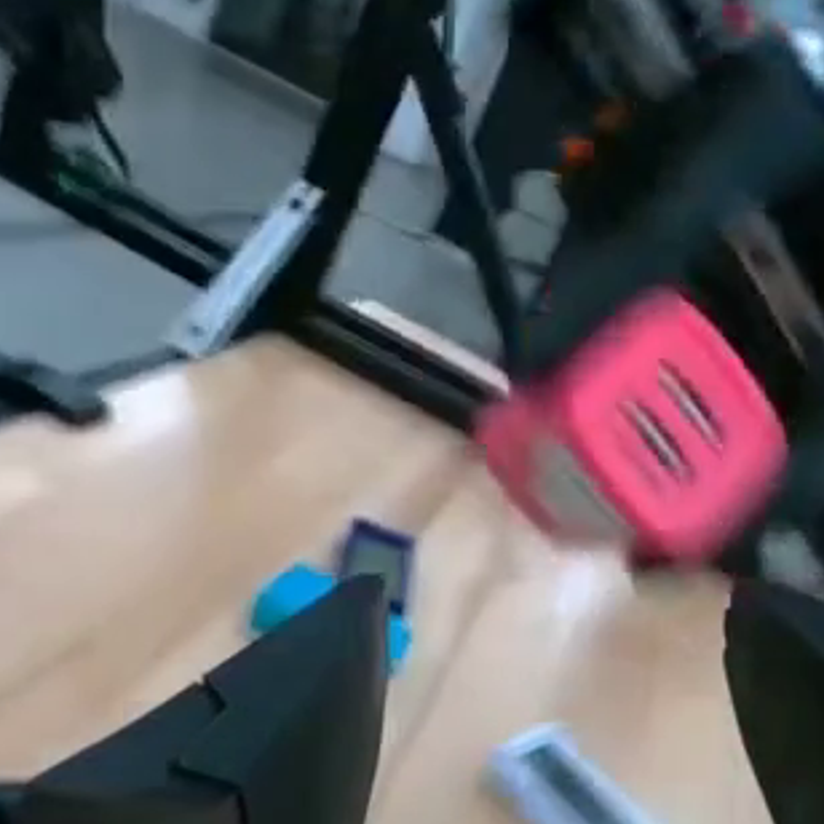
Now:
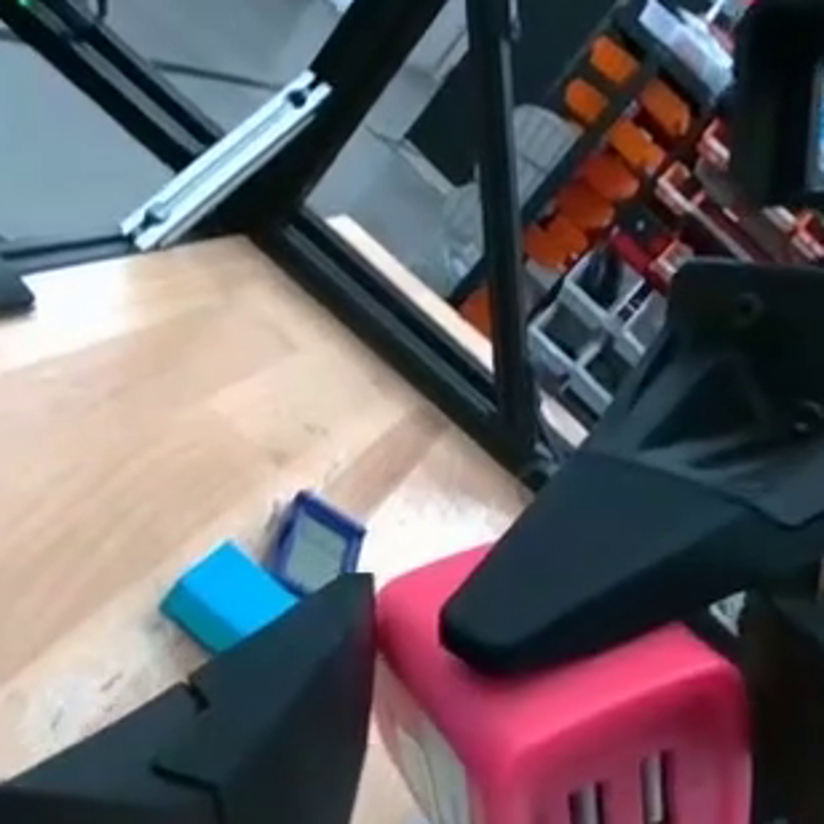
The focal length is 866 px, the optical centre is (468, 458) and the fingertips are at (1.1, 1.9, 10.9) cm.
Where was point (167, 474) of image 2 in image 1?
[244, 521]
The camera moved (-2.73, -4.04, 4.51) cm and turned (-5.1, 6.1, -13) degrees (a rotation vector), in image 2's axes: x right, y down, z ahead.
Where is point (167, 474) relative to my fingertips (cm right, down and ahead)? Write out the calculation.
Same point in image 1: (244, 521)
Lens distortion: small
With the camera's turn undone = (244, 521) rotated by (5.1, -6.1, 13) degrees = (143, 381)
Shift in y = 381 - 474 = -93 px
Pixels from centre = 381 - 458 = -77 px
Depth = (focal length × move down - pixels from centre × move ahead) / shift = (866 × (-4.04) - (-77) × 4.51) / (-93) = (-3498.64 - (-347.27)) / (-93) = -3151.37 / (-93) = 33.9 cm
Right of the camera = (x - centre x) × depth / focal length = (167 - 468) × 33.9 / 866 = -11.8 cm
Down from the camera = (y - centre y) × depth / focal length = (474 - 458) × 33.9 / 866 = 0.6 cm
Offset = (right, down, depth) - fingertips = (-11.8, 0.6, 33.9) - (1.1, 1.9, 10.9) = (-12.9, -1.3, 23.0) cm
Between the fingers? no
